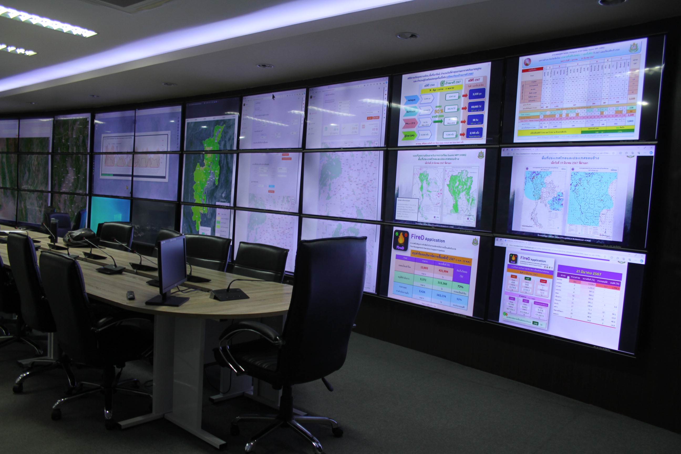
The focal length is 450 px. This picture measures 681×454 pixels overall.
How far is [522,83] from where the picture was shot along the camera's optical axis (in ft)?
11.8

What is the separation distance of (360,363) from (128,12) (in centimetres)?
360

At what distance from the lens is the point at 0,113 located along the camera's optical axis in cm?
957

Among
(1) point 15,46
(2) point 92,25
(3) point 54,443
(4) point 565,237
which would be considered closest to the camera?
(3) point 54,443

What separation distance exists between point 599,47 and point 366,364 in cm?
305

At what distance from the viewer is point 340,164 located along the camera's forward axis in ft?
15.7

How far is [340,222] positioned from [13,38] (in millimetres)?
3946

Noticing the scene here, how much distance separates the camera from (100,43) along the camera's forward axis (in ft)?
16.0

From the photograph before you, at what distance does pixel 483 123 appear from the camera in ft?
12.5

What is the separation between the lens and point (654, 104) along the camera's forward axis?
303 cm

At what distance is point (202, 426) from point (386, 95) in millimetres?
3285

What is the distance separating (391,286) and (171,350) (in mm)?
2235

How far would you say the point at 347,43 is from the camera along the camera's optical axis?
12.8ft

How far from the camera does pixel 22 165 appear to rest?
9.17 metres

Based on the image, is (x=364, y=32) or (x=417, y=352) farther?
(x=417, y=352)

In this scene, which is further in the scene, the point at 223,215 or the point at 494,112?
the point at 223,215

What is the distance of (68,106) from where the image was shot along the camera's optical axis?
8.20m

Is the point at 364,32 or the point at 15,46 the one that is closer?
the point at 364,32

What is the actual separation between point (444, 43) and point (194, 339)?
302cm

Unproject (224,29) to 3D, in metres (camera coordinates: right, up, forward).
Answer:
(-1.09, 1.85, 4.22)

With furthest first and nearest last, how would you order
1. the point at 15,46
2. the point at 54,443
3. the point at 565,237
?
1. the point at 15,46
2. the point at 565,237
3. the point at 54,443

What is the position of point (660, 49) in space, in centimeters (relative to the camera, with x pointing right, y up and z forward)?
(213, 118, 300)

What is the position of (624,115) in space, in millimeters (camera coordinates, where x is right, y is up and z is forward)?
(1989, 776, 3154)
